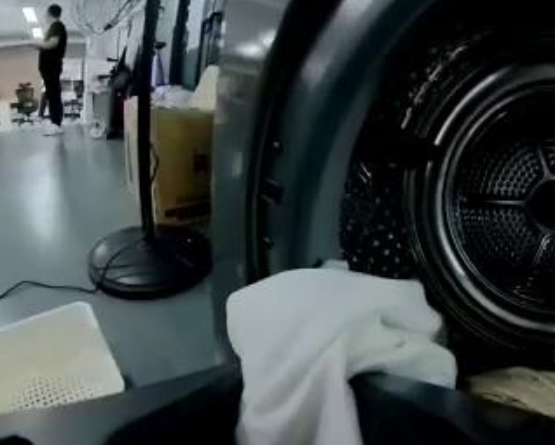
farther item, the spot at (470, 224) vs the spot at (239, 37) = spot at (470, 224)
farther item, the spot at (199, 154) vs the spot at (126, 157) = spot at (126, 157)
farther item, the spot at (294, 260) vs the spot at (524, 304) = spot at (524, 304)
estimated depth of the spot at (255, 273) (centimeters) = 21.2
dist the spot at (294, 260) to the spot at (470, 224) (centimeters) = 46.9
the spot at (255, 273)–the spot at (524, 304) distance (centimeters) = 53.2
